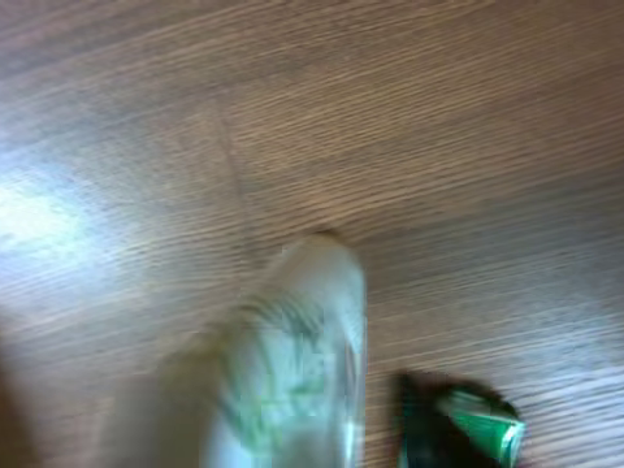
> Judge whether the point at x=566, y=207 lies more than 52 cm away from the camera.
no
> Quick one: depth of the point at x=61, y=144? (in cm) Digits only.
24.9
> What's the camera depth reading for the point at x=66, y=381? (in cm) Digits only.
27.2
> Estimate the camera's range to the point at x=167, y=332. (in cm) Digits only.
26.1
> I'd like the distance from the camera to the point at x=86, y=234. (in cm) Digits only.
25.6
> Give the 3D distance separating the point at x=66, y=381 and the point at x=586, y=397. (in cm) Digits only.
32.3
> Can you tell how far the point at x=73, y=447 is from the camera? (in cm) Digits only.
27.9
